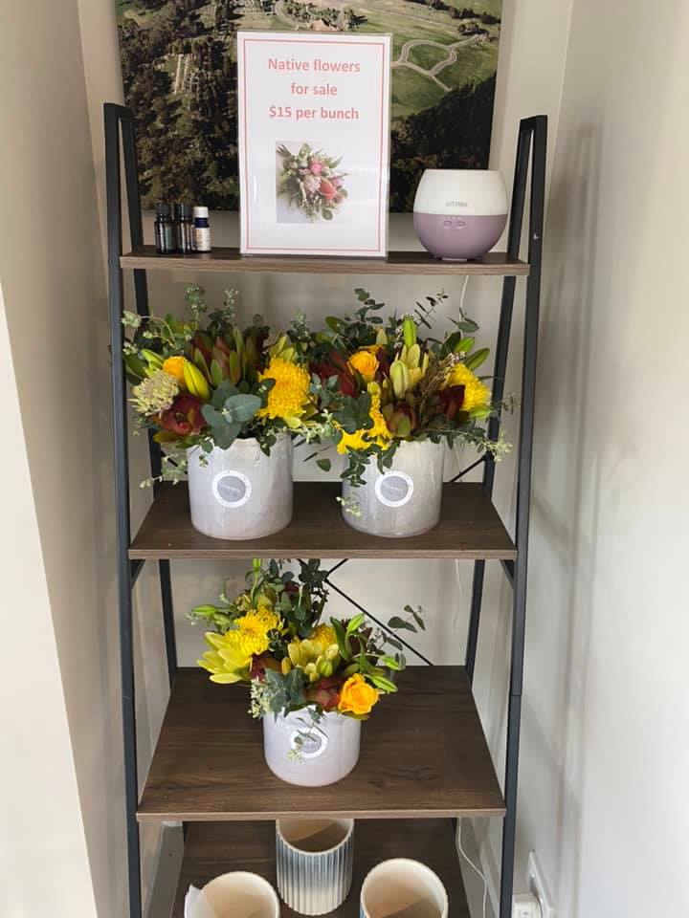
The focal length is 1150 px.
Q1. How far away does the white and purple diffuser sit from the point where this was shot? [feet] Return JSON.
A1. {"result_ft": 5.0}

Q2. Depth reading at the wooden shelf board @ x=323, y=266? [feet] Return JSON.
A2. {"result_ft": 5.0}

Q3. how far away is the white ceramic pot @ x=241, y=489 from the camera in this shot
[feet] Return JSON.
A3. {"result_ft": 5.2}

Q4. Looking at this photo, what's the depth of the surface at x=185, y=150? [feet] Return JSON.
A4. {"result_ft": 5.7}

